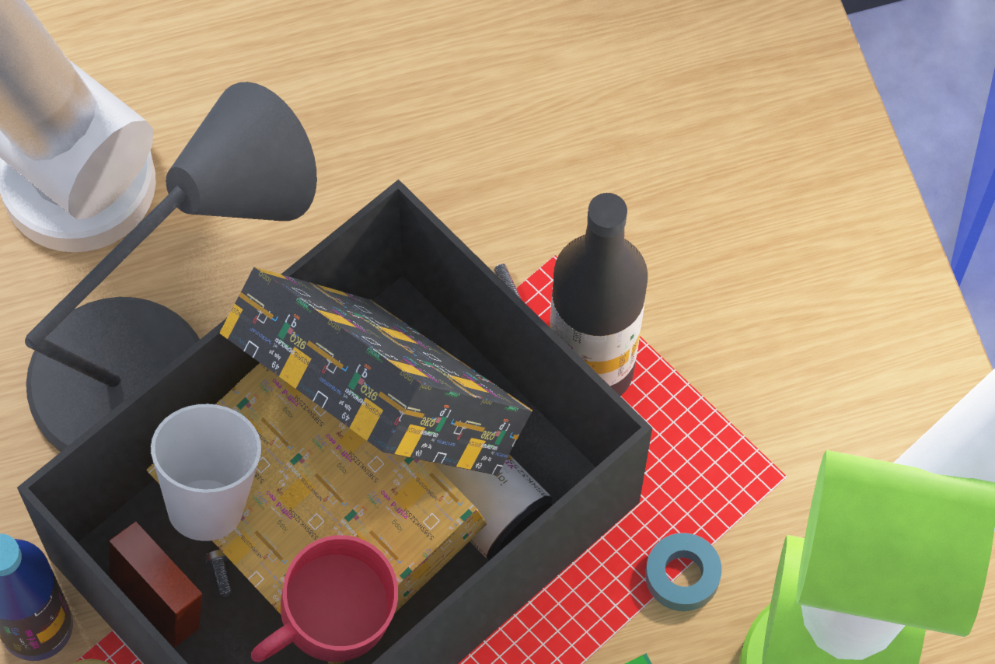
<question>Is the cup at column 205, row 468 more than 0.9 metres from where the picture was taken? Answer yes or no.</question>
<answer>Yes.</answer>
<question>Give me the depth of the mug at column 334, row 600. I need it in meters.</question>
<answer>Roughly 2.04 metres.</answer>
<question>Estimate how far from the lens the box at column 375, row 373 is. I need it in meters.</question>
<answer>Roughly 1.96 metres.</answer>
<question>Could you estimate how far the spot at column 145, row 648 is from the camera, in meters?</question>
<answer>Roughly 2.05 metres.</answer>
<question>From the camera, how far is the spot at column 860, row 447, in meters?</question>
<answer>Roughly 2.21 metres.</answer>
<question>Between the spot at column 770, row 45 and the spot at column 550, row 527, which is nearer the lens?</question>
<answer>The spot at column 550, row 527.</answer>
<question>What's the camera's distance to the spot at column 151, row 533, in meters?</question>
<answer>Roughly 2.17 metres.</answer>
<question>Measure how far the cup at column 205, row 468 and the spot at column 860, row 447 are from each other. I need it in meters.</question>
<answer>Roughly 0.56 metres.</answer>
